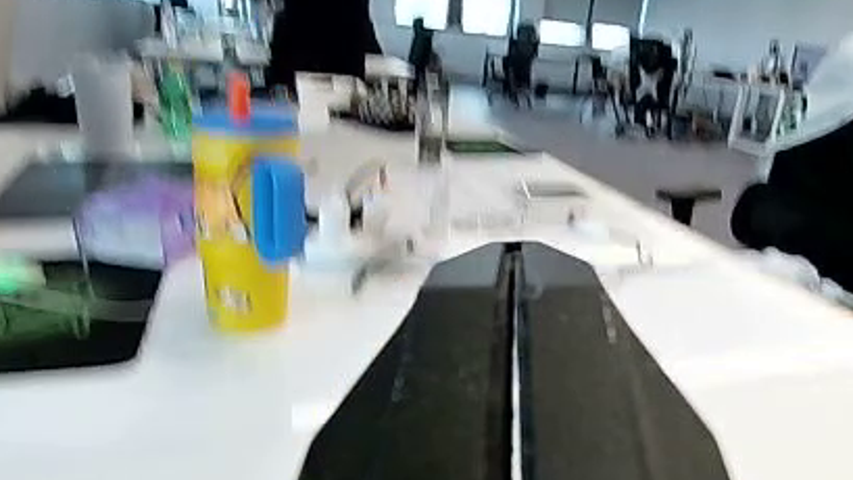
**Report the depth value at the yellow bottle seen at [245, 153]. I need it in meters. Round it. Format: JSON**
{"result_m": 0.52}

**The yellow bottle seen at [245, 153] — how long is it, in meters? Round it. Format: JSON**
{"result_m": 0.20}

